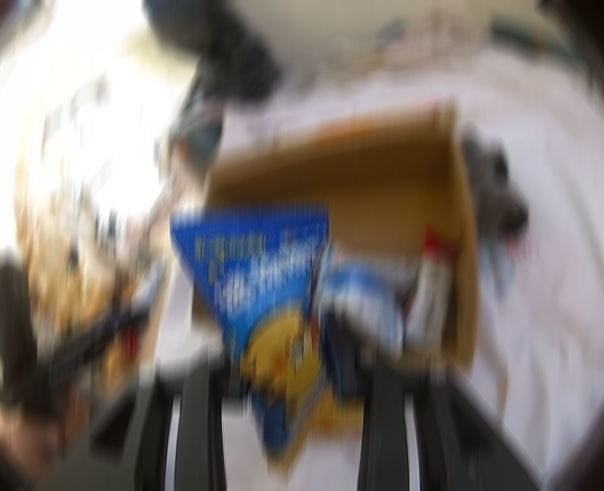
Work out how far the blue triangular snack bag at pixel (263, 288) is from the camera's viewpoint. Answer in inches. 3.2 inches.
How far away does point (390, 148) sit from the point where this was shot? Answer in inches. 7.3 inches.
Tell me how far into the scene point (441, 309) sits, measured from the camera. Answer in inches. 7.0 inches.
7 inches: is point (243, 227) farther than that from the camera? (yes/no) No.
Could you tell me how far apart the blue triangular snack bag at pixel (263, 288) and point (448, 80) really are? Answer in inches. 30.0 inches.
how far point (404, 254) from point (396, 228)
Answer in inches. 1.2 inches.
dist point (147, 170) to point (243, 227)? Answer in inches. 118.8 inches.
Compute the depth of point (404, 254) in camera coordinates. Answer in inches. 9.5 inches.
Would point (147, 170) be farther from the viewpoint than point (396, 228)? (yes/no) Yes.
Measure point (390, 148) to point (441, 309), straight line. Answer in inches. 5.9 inches.
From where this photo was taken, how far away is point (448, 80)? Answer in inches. 18.0 inches.
